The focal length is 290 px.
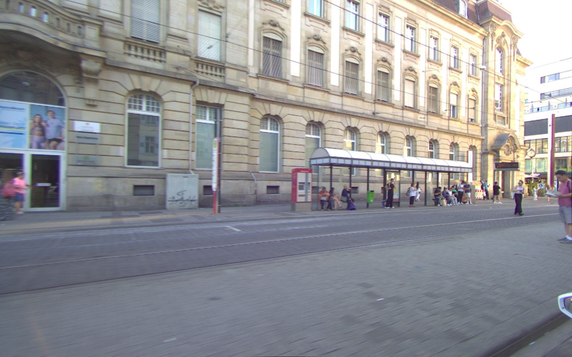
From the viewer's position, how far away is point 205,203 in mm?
15300

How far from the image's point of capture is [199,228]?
27.2 ft

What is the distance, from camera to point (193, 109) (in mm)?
15387

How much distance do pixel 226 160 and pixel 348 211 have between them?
7.20 m

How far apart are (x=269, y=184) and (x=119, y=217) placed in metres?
9.91

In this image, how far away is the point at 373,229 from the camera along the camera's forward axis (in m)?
8.51

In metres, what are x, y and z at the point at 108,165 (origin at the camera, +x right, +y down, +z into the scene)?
(-7.99, -0.65, 13.07)

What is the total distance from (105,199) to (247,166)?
725 centimetres

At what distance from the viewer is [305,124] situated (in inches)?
804

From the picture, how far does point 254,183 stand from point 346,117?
353 inches

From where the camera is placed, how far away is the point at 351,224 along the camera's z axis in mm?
9382

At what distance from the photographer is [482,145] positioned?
3130 centimetres

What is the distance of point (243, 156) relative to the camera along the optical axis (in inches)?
658

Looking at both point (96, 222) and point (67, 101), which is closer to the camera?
point (96, 222)

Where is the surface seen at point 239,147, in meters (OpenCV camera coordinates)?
(-2.73, -1.81, 16.59)

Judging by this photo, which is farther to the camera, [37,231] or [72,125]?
[72,125]

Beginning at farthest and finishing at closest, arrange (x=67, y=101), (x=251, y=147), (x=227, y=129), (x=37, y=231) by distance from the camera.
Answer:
(x=251, y=147) > (x=227, y=129) > (x=67, y=101) > (x=37, y=231)

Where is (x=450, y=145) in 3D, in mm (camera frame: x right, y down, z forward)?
(16411, -3381, 29628)

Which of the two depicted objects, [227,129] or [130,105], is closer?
[130,105]

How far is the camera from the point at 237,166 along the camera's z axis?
16.6 meters

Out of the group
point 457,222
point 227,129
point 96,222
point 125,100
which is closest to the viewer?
point 96,222

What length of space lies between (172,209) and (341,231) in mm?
8143

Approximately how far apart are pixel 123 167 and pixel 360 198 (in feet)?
51.2
